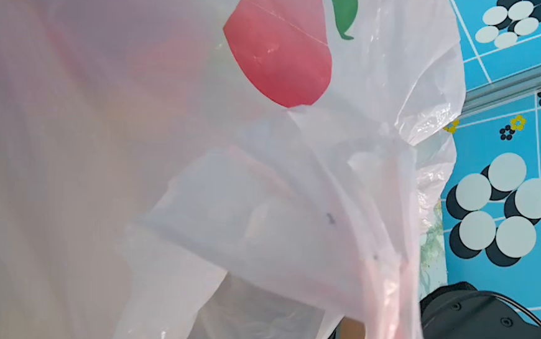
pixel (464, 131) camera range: 86.3 cm
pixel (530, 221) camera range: 70.8 cm
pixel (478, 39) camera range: 71.1 cm
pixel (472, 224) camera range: 79.1 cm
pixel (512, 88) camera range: 78.8 cm
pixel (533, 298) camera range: 66.8 cm
